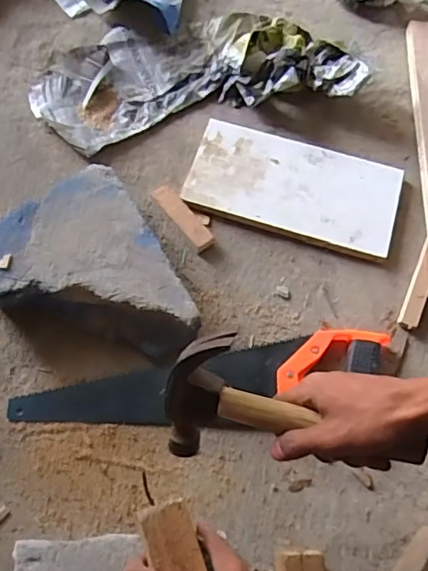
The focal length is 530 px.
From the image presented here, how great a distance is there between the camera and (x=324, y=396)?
16.36 inches

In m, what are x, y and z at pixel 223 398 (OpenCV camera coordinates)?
(0.008, 0.095, 0.442)

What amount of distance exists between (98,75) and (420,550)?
70.7 cm

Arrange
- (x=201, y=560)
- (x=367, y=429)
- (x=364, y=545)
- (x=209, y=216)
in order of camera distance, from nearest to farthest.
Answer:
(x=367, y=429)
(x=201, y=560)
(x=364, y=545)
(x=209, y=216)

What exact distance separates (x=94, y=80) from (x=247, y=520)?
60.7 centimetres

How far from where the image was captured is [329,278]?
68.7 cm

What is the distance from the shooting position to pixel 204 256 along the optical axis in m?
0.686

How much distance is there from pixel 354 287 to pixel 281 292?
0.312 ft

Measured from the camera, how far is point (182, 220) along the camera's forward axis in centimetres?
68.3

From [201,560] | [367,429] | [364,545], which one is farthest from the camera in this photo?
[364,545]

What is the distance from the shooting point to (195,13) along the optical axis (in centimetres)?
84.4

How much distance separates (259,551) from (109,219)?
1.311 feet

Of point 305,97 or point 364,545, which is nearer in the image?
point 364,545

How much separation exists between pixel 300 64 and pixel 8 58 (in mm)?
420

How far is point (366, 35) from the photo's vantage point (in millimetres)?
855

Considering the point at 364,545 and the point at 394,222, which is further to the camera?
the point at 394,222

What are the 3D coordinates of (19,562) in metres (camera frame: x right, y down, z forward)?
(-0.179, 0.255, 0.464)

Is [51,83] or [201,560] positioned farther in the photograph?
[51,83]

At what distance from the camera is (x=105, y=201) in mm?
621

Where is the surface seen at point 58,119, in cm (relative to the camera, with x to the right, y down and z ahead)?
(-21.6, -22.8, 74.0)

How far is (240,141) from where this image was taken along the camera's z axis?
73.9cm

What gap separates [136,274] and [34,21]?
48.3 centimetres

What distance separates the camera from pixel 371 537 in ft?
1.857
